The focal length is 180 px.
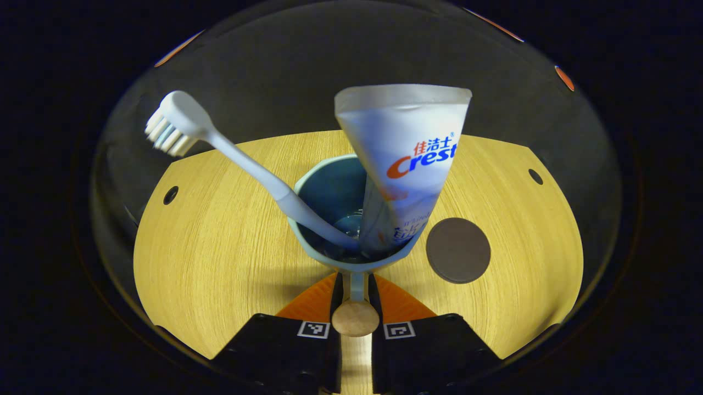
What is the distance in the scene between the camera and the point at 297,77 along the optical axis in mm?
223

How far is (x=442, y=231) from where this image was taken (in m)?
0.220

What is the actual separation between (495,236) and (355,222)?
242mm

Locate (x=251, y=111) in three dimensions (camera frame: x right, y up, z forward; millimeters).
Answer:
(-208, 214, 270)

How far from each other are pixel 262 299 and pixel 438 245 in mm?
246

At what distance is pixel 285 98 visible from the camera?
0.261 metres

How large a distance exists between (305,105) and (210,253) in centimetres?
34.6

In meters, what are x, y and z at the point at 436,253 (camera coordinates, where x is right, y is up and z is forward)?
(0.109, -0.075, 0.202)

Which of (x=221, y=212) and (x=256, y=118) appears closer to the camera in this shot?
(x=221, y=212)

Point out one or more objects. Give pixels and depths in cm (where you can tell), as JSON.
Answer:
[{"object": "leaning toothbrush", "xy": [241, 165]}, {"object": "coaster", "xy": [458, 250], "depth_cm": 20.5}, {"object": "toothpaste tube", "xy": [406, 159]}, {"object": "cup", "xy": [330, 190]}, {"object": "wooden desktop", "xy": [219, 247], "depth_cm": 21.0}]

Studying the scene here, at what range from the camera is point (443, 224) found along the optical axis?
0.226 m

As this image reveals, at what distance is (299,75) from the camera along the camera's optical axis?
0.219 metres

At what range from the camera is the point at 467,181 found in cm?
27.6

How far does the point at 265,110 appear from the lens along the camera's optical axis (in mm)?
277

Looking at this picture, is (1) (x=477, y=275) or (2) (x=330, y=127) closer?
(1) (x=477, y=275)

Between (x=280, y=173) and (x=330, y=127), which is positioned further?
(x=330, y=127)

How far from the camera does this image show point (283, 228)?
0.231 m

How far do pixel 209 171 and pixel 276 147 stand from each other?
181 mm
